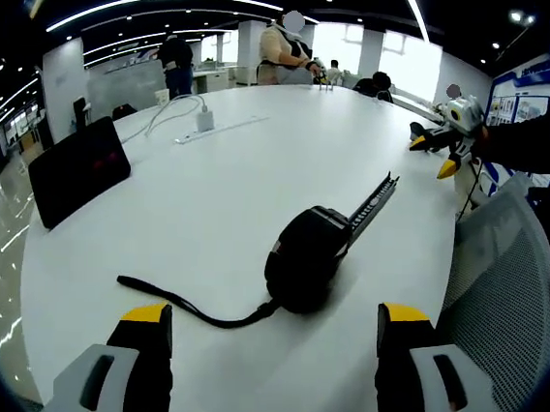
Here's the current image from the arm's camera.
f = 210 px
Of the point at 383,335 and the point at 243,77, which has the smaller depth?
The point at 383,335.
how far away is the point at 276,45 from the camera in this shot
45.8 inches.
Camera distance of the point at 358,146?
20.0 inches.
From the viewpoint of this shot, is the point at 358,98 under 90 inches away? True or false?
True.
